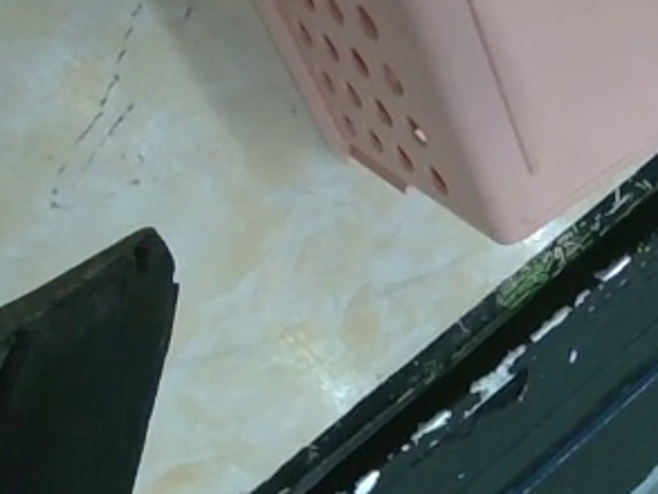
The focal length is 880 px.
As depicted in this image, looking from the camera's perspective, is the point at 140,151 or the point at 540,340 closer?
the point at 140,151

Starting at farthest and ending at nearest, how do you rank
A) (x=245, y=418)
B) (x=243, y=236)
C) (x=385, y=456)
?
(x=385, y=456) → (x=245, y=418) → (x=243, y=236)

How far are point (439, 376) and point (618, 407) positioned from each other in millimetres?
94

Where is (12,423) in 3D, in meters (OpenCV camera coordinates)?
(-0.033, 0.018, 0.100)

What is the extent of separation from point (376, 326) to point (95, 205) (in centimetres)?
10.6

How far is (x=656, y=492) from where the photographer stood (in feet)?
1.347

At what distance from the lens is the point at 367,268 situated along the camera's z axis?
0.291 m

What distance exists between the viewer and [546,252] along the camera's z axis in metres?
0.323

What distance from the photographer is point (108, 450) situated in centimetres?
12.8

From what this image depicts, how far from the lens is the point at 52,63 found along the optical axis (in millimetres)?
222

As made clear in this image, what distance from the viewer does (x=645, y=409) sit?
378 mm

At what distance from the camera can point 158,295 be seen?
0.482ft

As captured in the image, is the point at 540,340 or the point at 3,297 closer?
the point at 3,297

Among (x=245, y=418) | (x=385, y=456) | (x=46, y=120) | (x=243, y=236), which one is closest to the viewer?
(x=46, y=120)

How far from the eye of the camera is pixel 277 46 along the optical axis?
0.241 metres

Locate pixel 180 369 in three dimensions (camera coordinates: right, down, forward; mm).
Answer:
(-44, 36, 279)

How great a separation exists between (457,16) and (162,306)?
7.6cm

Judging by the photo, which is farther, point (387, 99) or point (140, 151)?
point (140, 151)

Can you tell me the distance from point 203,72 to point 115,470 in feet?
0.434

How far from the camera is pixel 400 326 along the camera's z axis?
30.8cm

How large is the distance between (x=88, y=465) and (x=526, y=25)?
0.370 ft

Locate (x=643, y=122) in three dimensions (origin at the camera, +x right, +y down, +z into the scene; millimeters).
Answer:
(73, -29, 196)

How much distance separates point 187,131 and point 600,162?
0.113 metres
